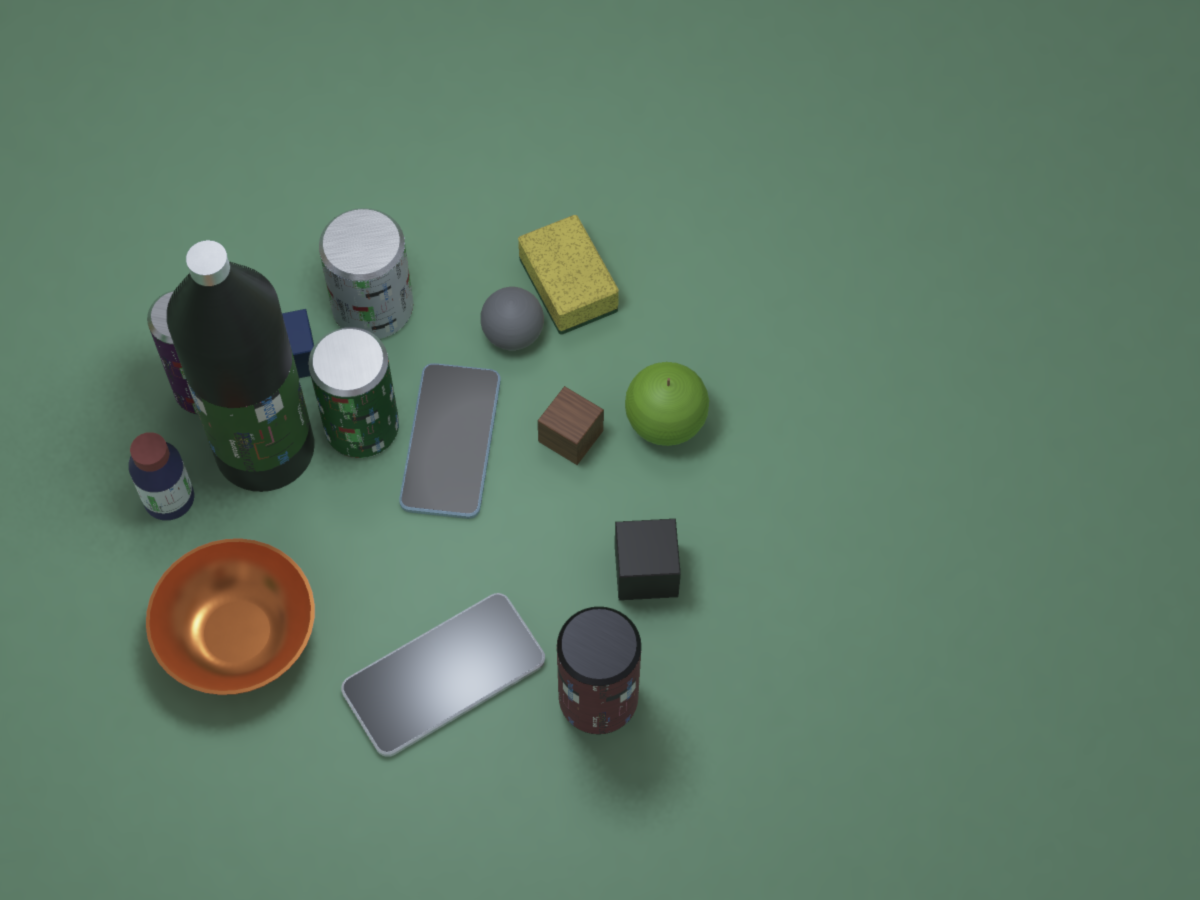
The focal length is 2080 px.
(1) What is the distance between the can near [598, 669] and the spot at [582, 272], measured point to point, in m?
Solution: About 0.42 m
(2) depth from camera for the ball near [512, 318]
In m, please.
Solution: About 1.83 m
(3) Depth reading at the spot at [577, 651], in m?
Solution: About 1.61 m
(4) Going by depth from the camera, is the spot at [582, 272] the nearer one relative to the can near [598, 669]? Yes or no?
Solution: No
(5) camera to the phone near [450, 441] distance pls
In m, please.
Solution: About 1.82 m
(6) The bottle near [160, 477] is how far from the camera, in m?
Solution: About 1.73 m
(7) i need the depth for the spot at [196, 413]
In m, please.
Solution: About 1.84 m
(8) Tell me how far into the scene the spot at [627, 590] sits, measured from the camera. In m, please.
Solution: About 1.75 m
